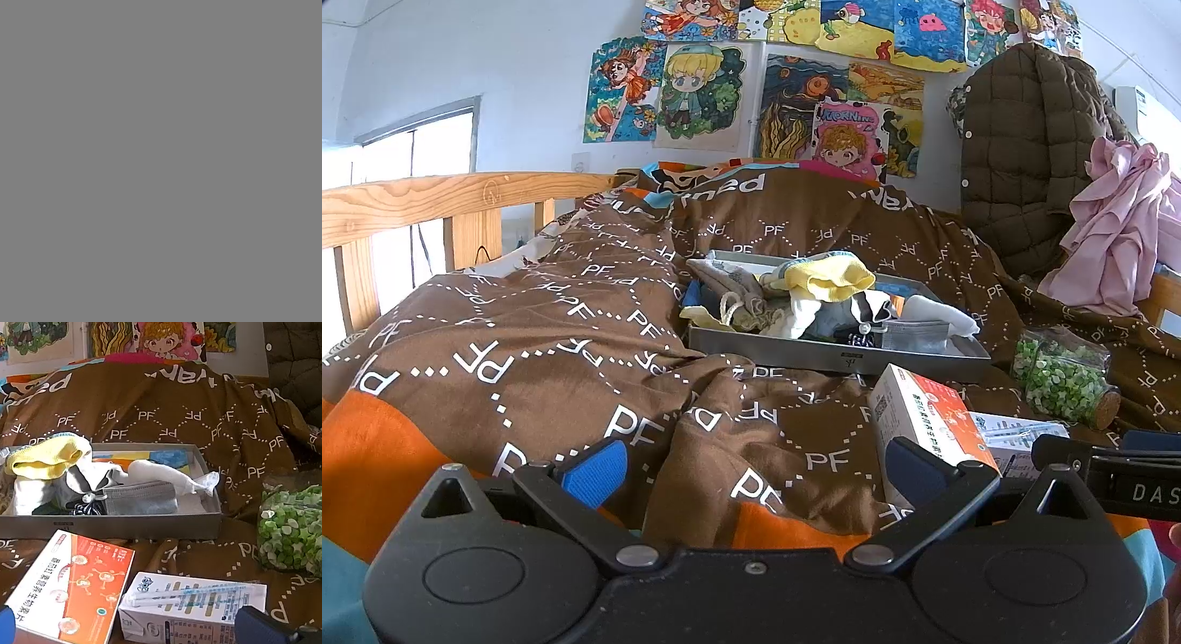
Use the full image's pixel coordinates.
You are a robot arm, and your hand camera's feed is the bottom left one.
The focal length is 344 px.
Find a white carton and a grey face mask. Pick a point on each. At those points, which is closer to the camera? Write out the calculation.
White carton: pixel (190, 611), depth: about 25.2 cm
Grey face mask: pixel (139, 497), depth: about 42.2 cm
Comparison: 25.2 < 42.2
Closer: white carton
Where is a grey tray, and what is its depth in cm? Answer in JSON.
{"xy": [84, 525], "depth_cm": 40.6}
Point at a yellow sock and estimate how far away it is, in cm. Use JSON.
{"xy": [47, 458], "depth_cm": 41.1}
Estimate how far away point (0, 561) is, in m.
0.371
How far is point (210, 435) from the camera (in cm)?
63.3
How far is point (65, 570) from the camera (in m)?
0.278
